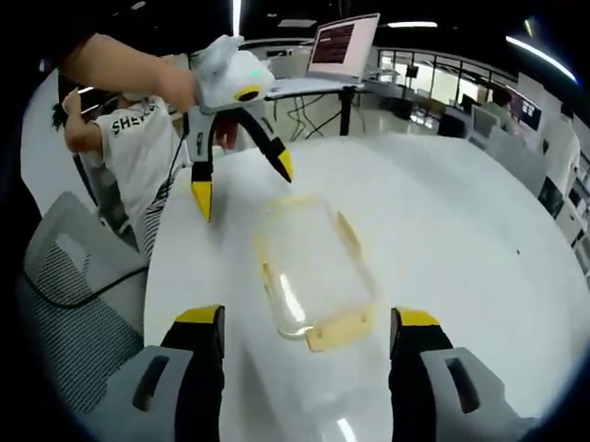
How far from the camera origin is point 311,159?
394 mm

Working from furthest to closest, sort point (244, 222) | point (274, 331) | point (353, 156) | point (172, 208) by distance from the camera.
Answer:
point (353, 156), point (172, 208), point (244, 222), point (274, 331)

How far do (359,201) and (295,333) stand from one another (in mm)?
213

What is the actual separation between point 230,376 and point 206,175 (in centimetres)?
20.5

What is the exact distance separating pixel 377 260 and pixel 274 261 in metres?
0.120

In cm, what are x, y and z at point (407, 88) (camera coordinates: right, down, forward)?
(248.4, -320.7, 330.4)

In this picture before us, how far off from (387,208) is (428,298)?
0.498ft

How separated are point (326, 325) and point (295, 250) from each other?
0.317ft

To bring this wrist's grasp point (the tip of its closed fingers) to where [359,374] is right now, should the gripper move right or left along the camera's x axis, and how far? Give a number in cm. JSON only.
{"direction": "right", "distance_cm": 3.8}

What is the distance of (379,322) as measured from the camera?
0.536 ft

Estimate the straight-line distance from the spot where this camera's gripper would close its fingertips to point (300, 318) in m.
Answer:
0.058

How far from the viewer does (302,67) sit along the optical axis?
11.820 feet

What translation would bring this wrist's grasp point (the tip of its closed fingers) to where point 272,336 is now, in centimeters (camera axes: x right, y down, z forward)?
(-3.9, 4.9, 3.1)

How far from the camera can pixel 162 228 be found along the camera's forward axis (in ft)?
0.860

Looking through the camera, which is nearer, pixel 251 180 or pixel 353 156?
pixel 251 180

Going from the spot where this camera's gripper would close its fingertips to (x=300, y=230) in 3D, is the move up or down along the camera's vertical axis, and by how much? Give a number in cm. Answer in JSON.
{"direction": "up", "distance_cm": 4.7}

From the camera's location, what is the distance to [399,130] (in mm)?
2955

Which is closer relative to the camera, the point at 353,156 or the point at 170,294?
the point at 170,294

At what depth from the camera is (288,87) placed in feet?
1.345

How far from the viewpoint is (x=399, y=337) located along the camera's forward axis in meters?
0.073

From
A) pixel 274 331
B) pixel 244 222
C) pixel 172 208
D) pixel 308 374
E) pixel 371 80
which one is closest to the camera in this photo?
pixel 308 374

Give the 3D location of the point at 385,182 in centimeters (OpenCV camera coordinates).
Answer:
(15.3, -7.7, 33.3)

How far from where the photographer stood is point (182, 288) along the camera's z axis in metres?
0.191

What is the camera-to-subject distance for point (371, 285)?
0.193 meters

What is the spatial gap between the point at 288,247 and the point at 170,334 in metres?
0.176

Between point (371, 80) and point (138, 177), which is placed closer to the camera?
point (138, 177)

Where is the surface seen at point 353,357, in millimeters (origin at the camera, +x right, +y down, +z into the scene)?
(45, 119, 141)
